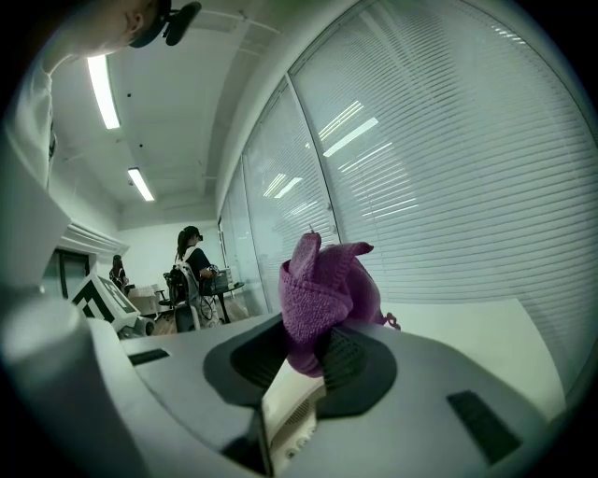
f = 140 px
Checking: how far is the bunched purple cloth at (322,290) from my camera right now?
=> 3.0 in
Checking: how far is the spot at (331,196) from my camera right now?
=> 24.6 in
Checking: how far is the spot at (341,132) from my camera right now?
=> 20.6 in
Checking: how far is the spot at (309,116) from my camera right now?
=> 25.4 in
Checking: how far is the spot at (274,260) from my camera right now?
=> 46.2 in
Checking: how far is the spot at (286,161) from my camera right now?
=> 34.0 in
